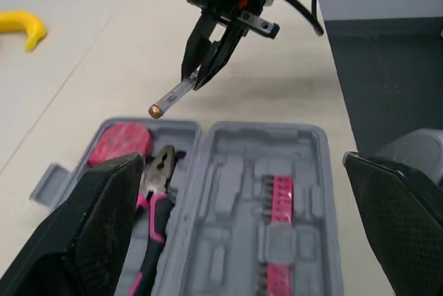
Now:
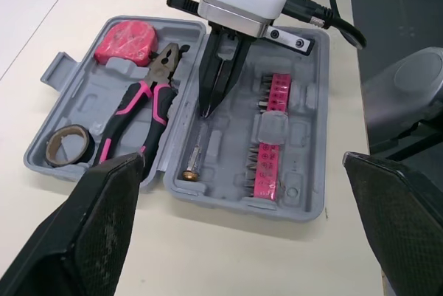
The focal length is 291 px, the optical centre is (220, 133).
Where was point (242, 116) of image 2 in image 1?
[245, 227]
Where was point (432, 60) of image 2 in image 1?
[429, 146]
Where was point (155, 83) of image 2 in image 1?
[151, 192]
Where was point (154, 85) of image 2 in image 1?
[150, 196]
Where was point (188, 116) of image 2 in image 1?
[188, 233]
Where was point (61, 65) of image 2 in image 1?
[53, 177]
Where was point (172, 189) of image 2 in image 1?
out of view
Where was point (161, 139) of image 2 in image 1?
[160, 263]
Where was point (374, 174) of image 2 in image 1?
on the gripper
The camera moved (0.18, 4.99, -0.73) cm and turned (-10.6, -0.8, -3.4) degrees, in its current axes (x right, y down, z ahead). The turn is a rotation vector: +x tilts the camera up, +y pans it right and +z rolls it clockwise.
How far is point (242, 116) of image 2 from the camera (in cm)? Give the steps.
Same point in image 1: (245, 227)
Lens distortion: small
Without the rotation = (245, 227) rotated by (10.6, 0.8, 3.4) degrees = (244, 172)
Disparity in y = 172 − 116 = 56 px
Pixels from centre = 172 − 133 = 39 px
Depth = (focal length × move down − pixels from centre × move ahead) ÷ disparity = (291 × 4.99 − 39 × (-0.73)) ÷ 56 = (1452.09 − (-28.47)) ÷ 56 = 1480.56 ÷ 56 = 26.4 cm
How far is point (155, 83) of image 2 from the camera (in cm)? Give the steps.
Same point in image 1: (151, 192)
Lens distortion: small
Without the rotation = (151, 192) rotated by (10.6, 0.8, 3.4) degrees = (155, 133)
Disparity in y = 133 − 83 = 50 px
Pixels from centre = 133 − 133 = 0 px
Depth = (focal length × move down − pixels from centre × move ahead) ÷ disparity = (291 × 4.99 − 0 × (-0.73)) ÷ 50 = (1452.09 − 0) ÷ 50 = 1452.09 ÷ 50 = 29.0 cm
